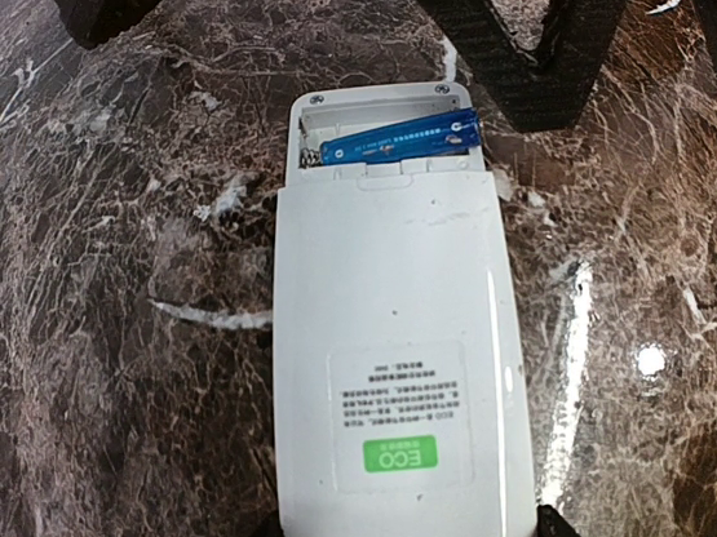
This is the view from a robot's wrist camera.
If y counts upward from the bottom of the image, does min(y of the blue battery at 446,133, y of the green label at 403,453) equal the y of the blue battery at 446,133?
=> No.
If y coordinates were measured upward from the bottom edge of the photo, which of the blue battery at 446,133 or the green label at 403,453 would have the larger y?
=> The blue battery.
